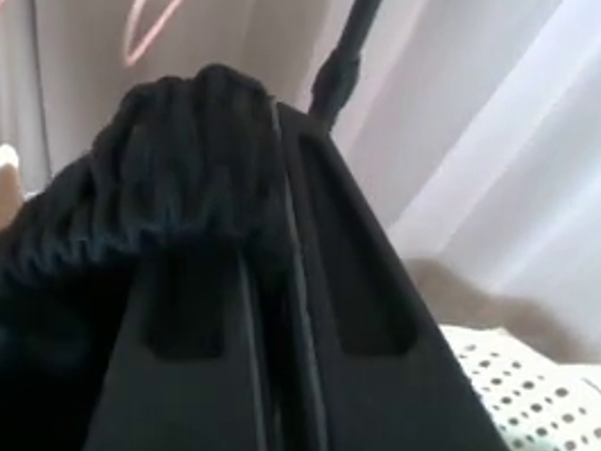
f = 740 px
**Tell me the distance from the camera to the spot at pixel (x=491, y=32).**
Around 35.3 in.

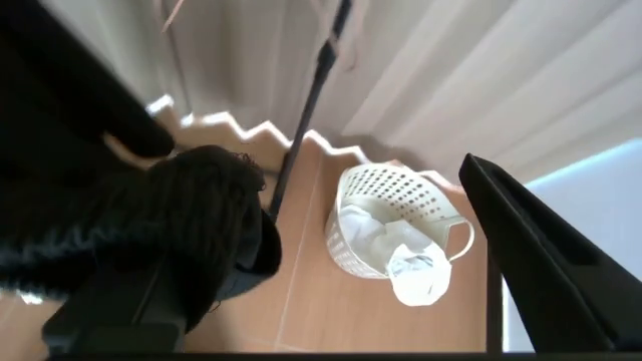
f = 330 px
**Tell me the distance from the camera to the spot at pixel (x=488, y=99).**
Around 38.4 in.

